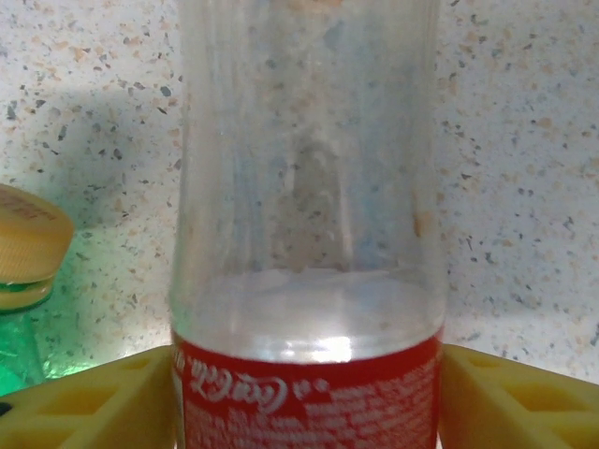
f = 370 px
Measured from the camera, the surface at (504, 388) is 6.8 cm away.
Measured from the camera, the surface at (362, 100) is 11.2 cm away.
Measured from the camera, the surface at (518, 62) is 11.1 cm away.
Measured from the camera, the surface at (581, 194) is 11.6 cm away.
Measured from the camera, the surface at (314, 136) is 11.3 cm away.
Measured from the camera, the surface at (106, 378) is 7.2 cm away.
